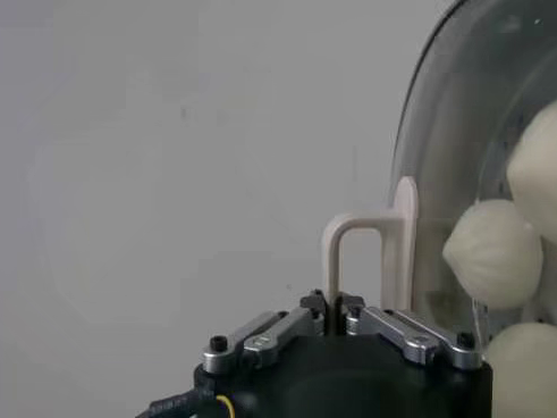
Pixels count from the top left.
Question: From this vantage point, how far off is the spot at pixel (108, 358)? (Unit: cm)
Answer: 53.6 cm

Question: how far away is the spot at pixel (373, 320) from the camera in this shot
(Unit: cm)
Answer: 18.2 cm

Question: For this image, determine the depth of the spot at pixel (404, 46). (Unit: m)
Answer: 0.457 m

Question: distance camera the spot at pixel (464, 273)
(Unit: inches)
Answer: 10.0 in

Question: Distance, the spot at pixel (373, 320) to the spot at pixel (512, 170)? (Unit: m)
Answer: 0.104 m

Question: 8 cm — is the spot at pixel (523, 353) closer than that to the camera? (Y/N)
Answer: N

